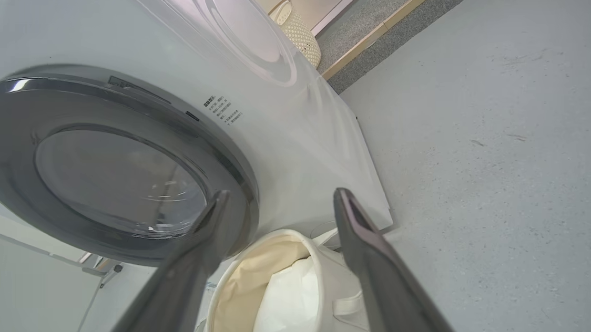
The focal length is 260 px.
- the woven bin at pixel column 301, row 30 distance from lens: 0.966 m
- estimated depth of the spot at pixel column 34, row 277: 1.827 m
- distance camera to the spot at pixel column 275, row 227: 0.564 m
